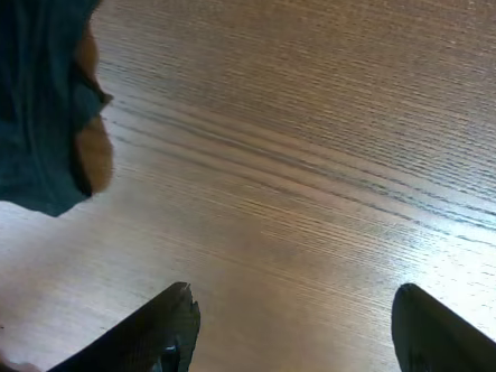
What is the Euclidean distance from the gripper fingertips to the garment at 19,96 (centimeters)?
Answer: 23.6
